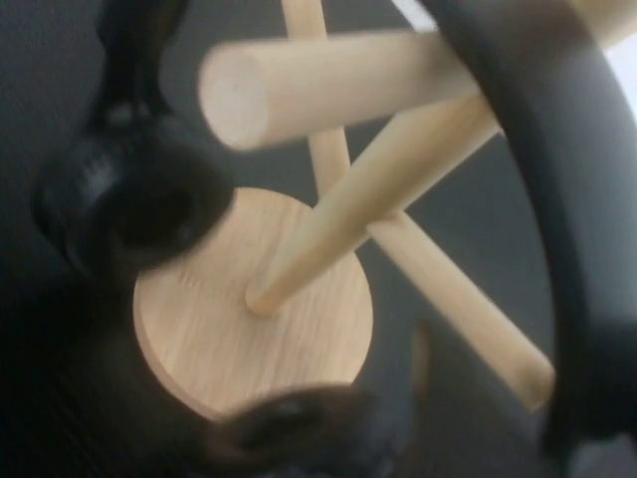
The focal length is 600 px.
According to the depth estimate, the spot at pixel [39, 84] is 26.1 centimetres from the camera.
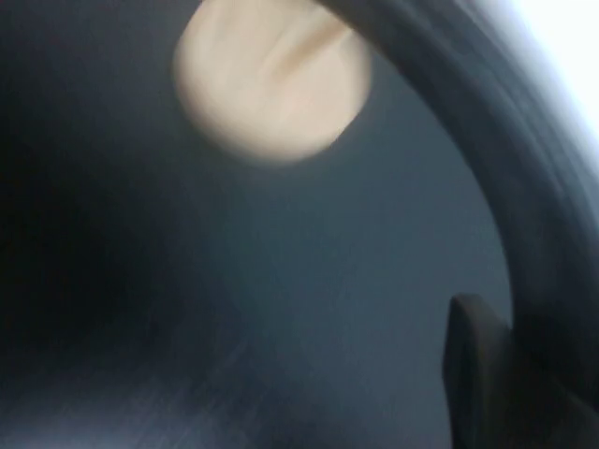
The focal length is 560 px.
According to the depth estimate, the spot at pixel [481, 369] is 8.5 centimetres from the camera.
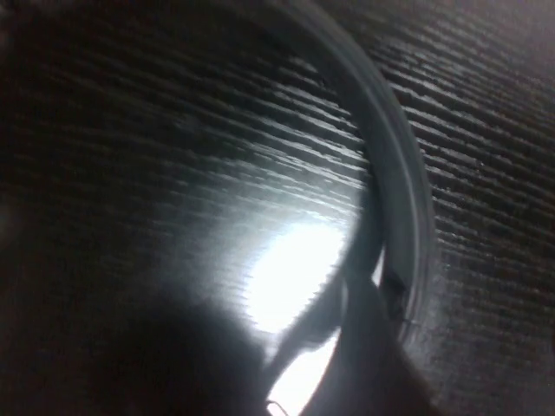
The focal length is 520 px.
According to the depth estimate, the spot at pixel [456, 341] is 8.9 centimetres from the camera.
